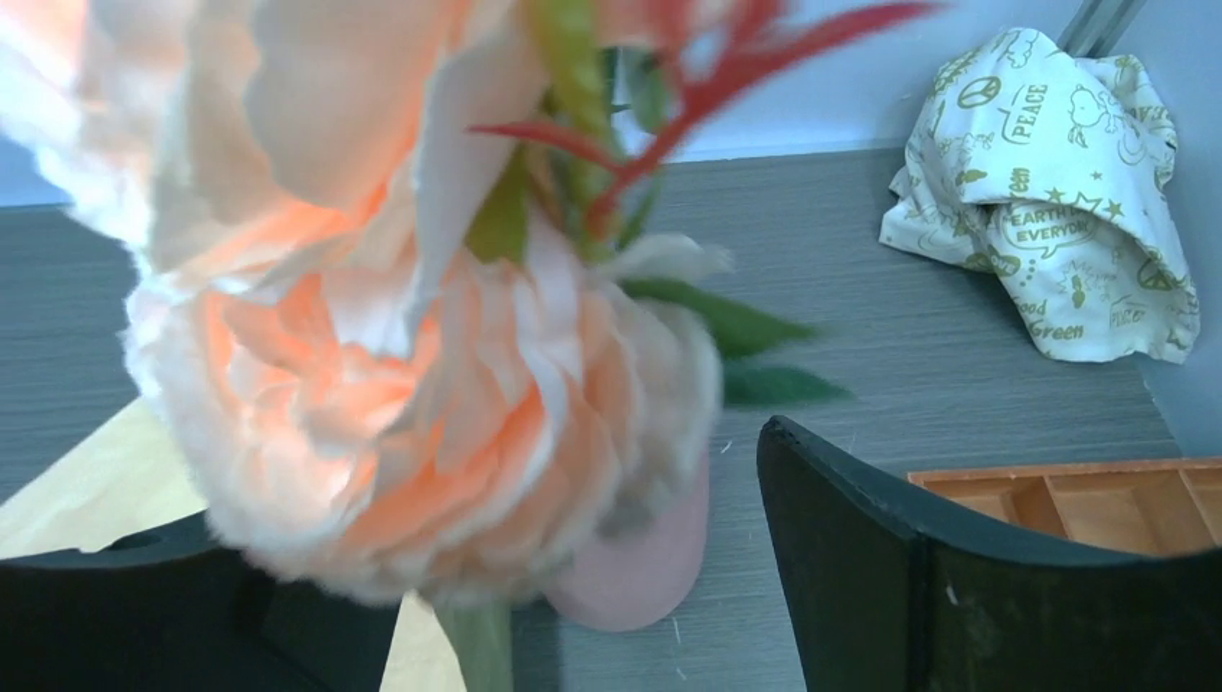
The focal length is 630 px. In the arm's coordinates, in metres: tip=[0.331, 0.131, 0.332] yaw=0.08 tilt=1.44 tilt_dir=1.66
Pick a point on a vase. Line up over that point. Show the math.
Vase: pixel (595, 591)
Where the gripper would land: (637, 619)
Offset right in the image: about -0.018 m
Offset up in the image: about 0.002 m
Image right, in the arm's axes = (cos(yaw), sin(yaw)) = (cos(0.08), sin(0.08)) = (0.997, 0.080)
Image up, in the arm's axes = (-sin(yaw), cos(yaw)) = (-0.080, 0.997)
Move = offset right * image right + offset up * image up = -0.018 * (0.997, 0.080) + 0.002 * (-0.080, 0.997) = (-0.018, 0.001) m
Target = tip + move = (0.331, 0.131) + (-0.018, 0.001) = (0.313, 0.132) m
Length of the move = sqrt((-0.018)^2 + 0.001^2) = 0.018 m
Lined up already (within 0.02 m)? 0.018 < 0.02, so yes
